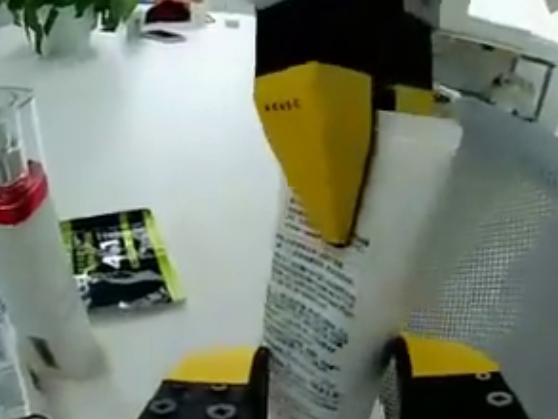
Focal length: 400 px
Q1. Does the point at column 355, row 82 appear deeper in the image than the point at column 216, row 153?
A1. No

Q2. camera to the point at column 210, row 18 distance pls
Tell me briefly.
A2. 1480 mm.

Q3. Give the depth of the point at column 398, row 265 relative to the camera. Tell me briefly.
A3. 101 mm or so.

Q4. So how far is the point at column 210, row 18 from the point at column 355, row 82? Tell me briefly.
A4. approx 1596 mm

Q5. Tell me the distance between the camera and the point at column 488, row 288. Tell me briefly.
A5. 238 mm from the camera.

Q6. Taking 600 mm as the threshold, is the point at column 195, row 254 beyond it from the camera?
A6. No

Q7. what is distance of the point at column 557, row 86 to the camera
Answer in a sentence.
A7. The camera is 1916 mm from the point at column 557, row 86.

Q8. How distant is the point at column 557, row 86 from the point at column 488, row 288? Tell me briefly.
A8. It's about 2396 mm.

